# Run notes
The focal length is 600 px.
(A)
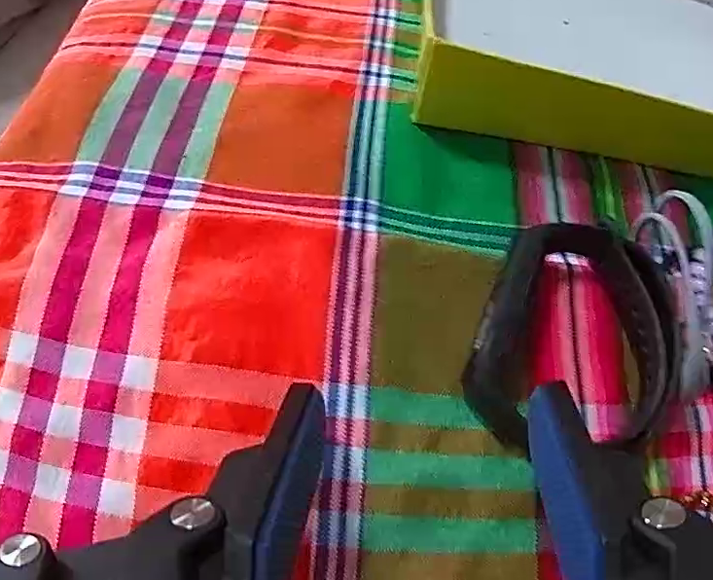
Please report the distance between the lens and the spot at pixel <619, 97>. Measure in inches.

In this image, the depth of the spot at pixel <619, 97> is roughly 6.6 in.

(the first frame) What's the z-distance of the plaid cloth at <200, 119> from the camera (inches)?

From the lens, the plaid cloth at <200, 119> is about 7.1 in away.

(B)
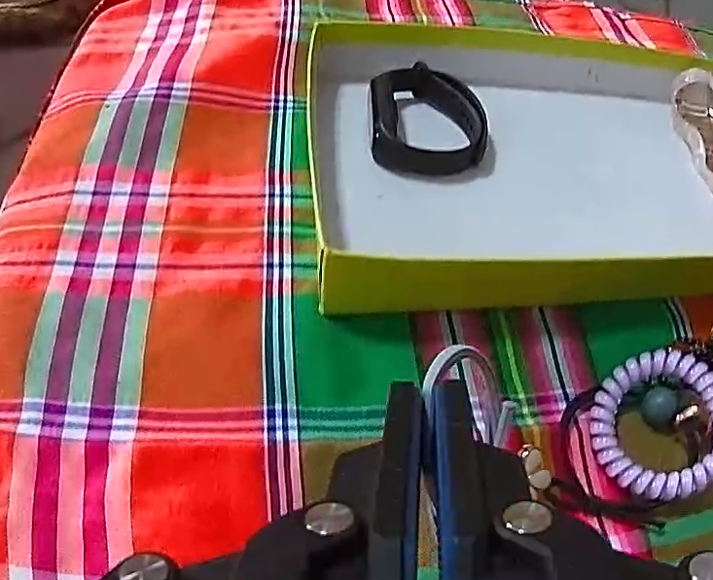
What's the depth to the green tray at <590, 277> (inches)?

The green tray at <590, 277> lies at roughly 8.1 in from the camera.

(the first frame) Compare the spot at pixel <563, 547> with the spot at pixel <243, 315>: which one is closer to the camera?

Of the spot at pixel <563, 547> and the spot at pixel <243, 315>, the lower depth value goes to the spot at pixel <563, 547>.

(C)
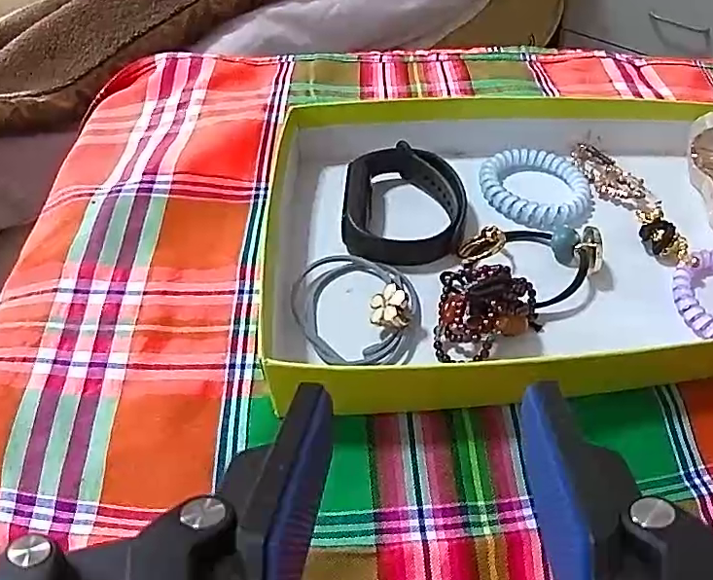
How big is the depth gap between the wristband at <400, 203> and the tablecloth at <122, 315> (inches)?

The range offset of the wristband at <400, 203> beyond the tablecloth at <122, 315> is 1.5 in.

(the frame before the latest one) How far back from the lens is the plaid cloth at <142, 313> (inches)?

The estimated depth of the plaid cloth at <142, 313> from the camera is 8.1 in.

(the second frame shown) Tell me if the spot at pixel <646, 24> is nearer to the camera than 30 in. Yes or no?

yes

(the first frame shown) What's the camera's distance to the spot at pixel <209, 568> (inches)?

The distance from the camera to the spot at pixel <209, 568> is 3.0 in.

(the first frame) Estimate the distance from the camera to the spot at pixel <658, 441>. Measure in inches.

The scene depth at the spot at pixel <658, 441> is 5.7 in.

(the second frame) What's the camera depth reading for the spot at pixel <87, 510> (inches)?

In camera coordinates, the spot at pixel <87, 510> has a depth of 6.4 in.

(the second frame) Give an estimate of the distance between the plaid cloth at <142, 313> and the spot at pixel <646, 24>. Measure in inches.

Measured in 3D, the distance from the plaid cloth at <142, 313> to the spot at pixel <646, 24> is 15.5 in.

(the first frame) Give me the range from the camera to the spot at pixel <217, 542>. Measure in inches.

The spot at pixel <217, 542> sits 3.1 in from the camera.

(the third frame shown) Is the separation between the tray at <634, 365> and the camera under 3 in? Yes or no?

no

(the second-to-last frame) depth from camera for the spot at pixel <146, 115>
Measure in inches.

The camera's distance to the spot at pixel <146, 115> comes out to 10.3 in.

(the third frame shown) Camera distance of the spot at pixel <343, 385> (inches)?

From the look of it, the spot at pixel <343, 385> is 7.5 in from the camera.

